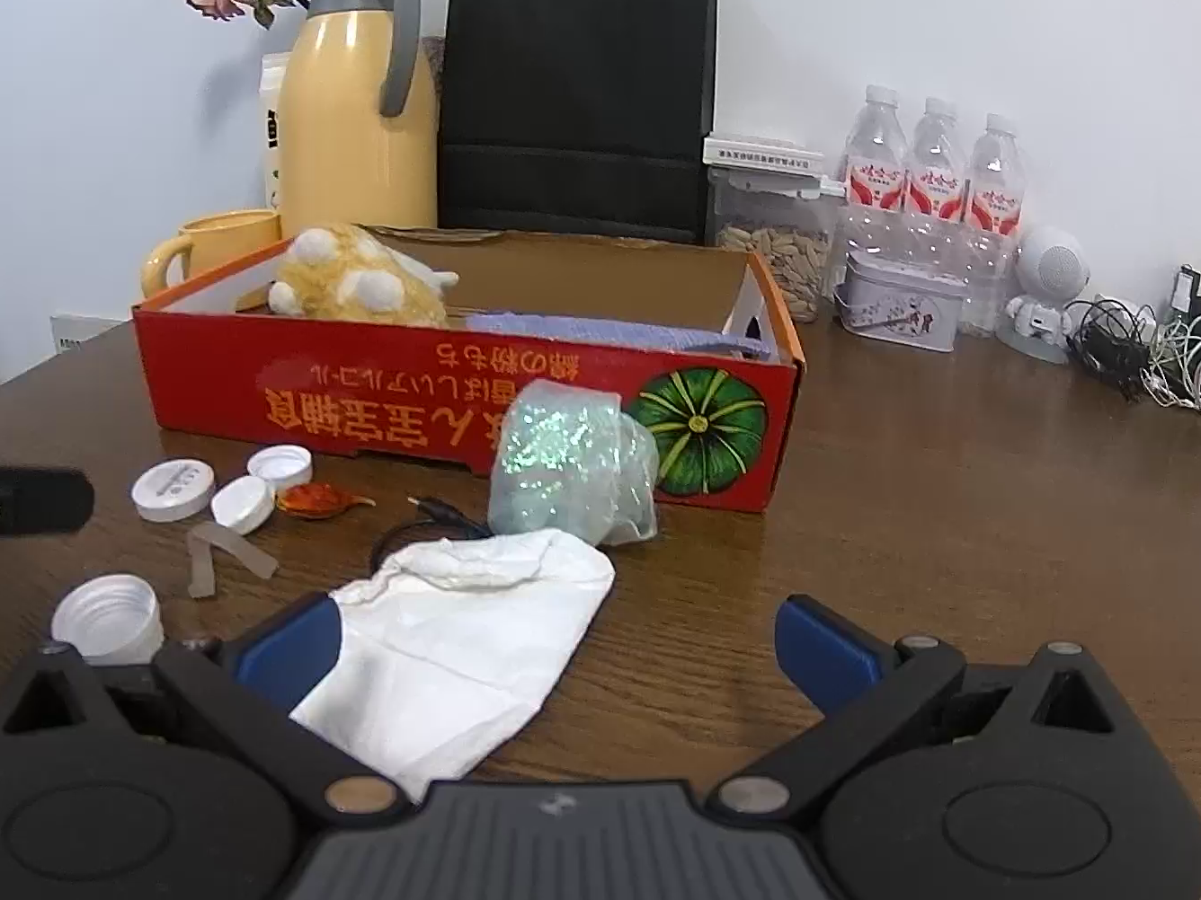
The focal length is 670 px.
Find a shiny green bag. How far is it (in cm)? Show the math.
Pixel: (573, 463)
Endpoints: (495, 454), (658, 473)
Span in pixels = sqrt((658 - 495)^2 + (473 - 454)^2) = 164 px
Actual span ≈ 5.6 cm
Distance from the camera = focal length * actual span / span in pixels = 670 * 5.6 / 164 = 22.9 cm
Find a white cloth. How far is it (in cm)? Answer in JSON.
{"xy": [470, 630], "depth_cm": 19.9}
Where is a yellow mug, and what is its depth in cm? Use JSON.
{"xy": [218, 248], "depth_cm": 49.7}
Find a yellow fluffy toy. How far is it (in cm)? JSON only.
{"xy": [358, 284], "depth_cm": 29.1}
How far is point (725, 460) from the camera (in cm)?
27.2
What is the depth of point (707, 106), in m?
0.526
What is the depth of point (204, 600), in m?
0.216
